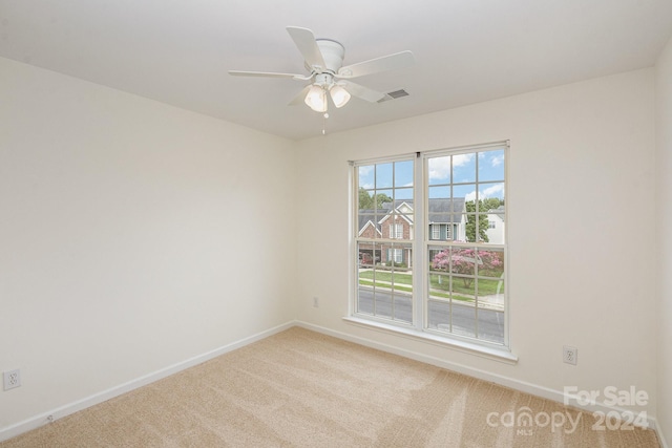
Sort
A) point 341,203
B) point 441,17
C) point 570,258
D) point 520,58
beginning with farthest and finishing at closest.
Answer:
point 341,203 > point 570,258 > point 520,58 > point 441,17

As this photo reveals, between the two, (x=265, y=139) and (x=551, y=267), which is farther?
(x=265, y=139)

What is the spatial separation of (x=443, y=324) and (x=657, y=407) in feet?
5.17

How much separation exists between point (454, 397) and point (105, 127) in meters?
3.62

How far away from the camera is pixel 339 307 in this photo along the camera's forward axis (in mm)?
3908

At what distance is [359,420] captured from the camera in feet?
7.58

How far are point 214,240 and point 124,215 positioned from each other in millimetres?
906

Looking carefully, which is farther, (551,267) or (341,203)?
(341,203)

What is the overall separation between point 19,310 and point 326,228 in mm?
2836

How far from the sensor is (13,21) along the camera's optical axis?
5.67 feet

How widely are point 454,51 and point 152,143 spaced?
260cm

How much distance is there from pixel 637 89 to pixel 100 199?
13.6 ft

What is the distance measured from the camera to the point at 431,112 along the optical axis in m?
3.16

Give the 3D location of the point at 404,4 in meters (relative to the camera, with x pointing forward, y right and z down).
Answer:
(1.59, 0.35, -1.11)

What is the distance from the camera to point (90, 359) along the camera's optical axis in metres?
2.49

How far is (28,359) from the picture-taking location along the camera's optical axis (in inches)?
86.7

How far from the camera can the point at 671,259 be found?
189cm

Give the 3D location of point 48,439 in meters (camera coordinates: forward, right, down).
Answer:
(2.10, -1.92, 1.44)

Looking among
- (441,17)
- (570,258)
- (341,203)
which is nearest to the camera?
(441,17)

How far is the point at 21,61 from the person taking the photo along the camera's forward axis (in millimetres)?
2143

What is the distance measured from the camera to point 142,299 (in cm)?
280

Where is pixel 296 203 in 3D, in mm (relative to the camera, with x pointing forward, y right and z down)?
(4352, -547, -292)

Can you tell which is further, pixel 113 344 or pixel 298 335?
pixel 298 335
